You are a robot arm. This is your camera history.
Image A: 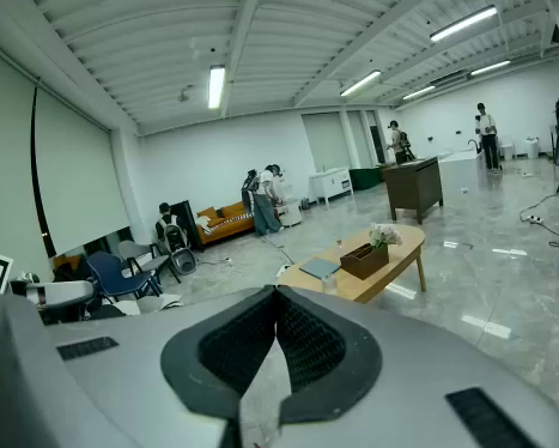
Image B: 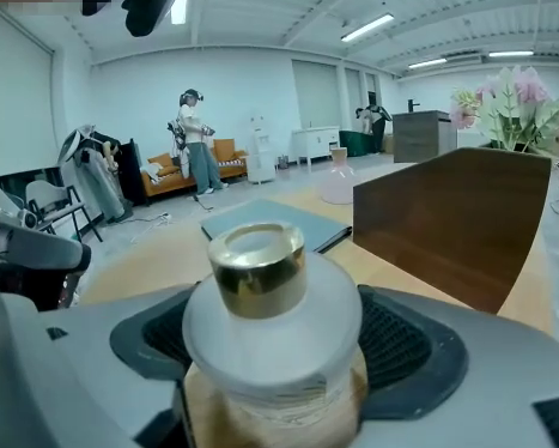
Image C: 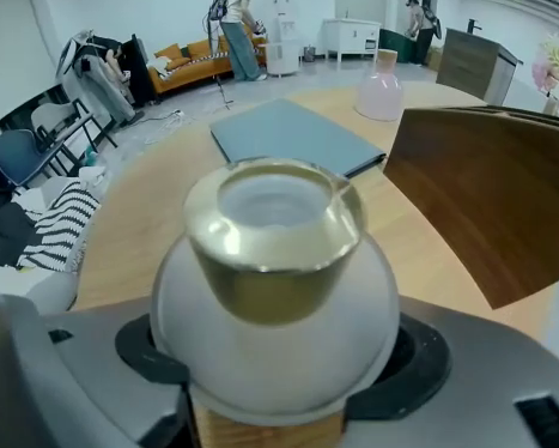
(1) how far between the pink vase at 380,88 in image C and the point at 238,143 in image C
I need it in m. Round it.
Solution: 0.2 meters
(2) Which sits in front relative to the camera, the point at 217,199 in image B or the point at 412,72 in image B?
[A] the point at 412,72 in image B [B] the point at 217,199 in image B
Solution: B
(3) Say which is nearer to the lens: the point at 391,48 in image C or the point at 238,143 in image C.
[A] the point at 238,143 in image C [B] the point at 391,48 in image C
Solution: A
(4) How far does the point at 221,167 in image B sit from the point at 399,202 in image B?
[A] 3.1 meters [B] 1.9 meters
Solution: A
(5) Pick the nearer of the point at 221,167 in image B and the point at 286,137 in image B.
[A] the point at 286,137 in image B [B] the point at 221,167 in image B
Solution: B
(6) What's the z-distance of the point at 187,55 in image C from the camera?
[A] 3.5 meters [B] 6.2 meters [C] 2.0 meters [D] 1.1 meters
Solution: C
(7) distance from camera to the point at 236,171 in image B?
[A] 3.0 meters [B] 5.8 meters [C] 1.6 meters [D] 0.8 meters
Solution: A
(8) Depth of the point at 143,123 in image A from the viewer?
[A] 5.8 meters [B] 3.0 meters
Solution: B
